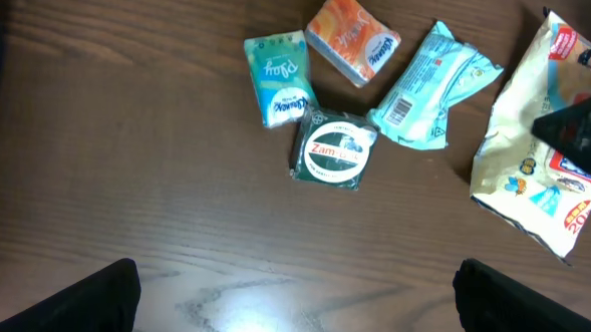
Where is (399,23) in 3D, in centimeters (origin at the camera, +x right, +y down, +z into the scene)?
(10.4, -14.2, 32.1)

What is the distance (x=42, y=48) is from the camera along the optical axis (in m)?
0.280

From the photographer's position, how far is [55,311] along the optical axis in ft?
0.226

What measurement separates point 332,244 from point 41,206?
0.263 metres

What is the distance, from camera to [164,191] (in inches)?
11.60

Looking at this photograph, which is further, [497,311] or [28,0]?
[28,0]

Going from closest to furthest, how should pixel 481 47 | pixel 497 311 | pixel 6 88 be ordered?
pixel 497 311, pixel 6 88, pixel 481 47

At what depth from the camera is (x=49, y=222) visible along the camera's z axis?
283 millimetres

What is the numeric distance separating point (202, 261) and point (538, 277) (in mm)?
349

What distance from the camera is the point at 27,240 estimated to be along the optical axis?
0.920 feet

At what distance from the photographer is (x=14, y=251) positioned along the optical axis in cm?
27.9

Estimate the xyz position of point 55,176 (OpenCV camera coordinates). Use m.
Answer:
(-0.210, 0.009, 0.283)

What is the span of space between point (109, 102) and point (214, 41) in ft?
0.355

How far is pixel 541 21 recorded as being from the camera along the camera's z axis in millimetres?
342

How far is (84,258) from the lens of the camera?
0.940 feet

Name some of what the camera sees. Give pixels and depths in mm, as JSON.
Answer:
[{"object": "green tissue pack", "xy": [276, 79], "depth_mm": 270}, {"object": "round tin", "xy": [335, 149], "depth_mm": 275}, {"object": "orange pack", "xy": [353, 37], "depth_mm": 282}, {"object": "teal pouch", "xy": [433, 82], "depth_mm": 288}]

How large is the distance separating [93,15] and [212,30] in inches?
4.08

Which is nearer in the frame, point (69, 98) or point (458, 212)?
point (69, 98)
